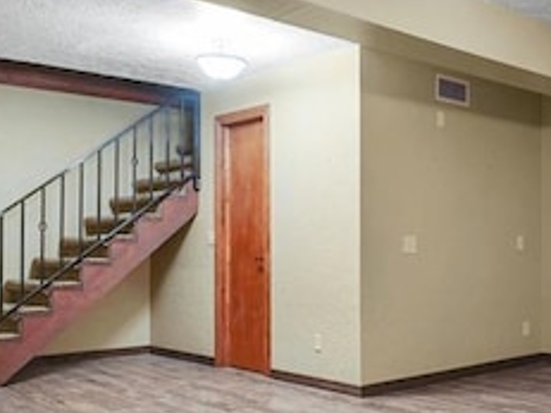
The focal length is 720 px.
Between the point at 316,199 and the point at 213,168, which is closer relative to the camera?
the point at 316,199

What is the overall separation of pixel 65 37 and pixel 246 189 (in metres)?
1.96

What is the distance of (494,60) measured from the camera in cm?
462

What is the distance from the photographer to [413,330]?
5751 millimetres

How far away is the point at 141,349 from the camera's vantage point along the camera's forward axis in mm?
7983

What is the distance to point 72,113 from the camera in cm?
770

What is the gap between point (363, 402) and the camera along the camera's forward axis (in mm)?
5164

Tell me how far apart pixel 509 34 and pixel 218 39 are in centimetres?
214

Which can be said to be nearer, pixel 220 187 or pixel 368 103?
pixel 368 103

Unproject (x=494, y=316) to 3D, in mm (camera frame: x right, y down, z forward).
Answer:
(2037, 1017, 6420)

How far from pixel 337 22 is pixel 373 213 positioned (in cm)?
193

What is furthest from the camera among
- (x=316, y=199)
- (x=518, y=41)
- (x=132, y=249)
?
(x=132, y=249)

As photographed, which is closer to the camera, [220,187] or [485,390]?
[485,390]

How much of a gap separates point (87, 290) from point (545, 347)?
14.4 feet

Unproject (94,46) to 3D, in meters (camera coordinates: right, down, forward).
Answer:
(-1.34, -1.20, 5.95)

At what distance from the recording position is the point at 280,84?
6376 mm

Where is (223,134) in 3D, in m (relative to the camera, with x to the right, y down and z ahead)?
(-0.45, -0.66, 7.12)

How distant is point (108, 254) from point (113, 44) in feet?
6.71

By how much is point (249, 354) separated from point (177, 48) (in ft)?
8.82

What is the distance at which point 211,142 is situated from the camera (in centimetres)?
728

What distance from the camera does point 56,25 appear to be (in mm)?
5398

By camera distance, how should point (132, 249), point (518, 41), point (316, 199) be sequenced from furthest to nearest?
point (132, 249)
point (316, 199)
point (518, 41)

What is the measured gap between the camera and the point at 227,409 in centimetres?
508
